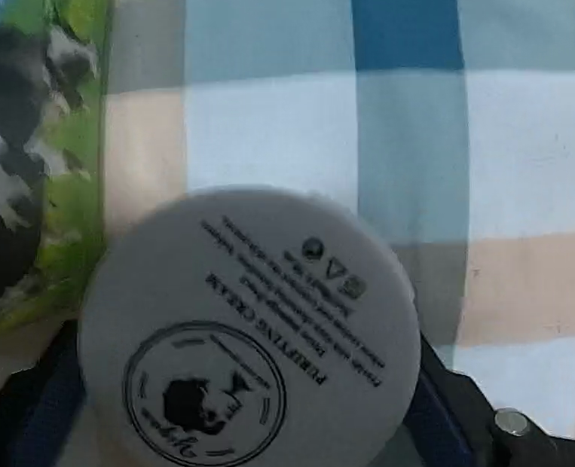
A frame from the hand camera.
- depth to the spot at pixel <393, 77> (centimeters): 10.6
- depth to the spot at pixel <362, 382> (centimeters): 9.2
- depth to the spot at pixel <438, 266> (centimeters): 10.8
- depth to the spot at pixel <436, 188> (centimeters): 10.7
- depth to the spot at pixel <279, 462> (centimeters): 9.5
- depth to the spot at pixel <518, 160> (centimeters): 10.5
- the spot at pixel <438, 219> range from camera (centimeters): 10.7
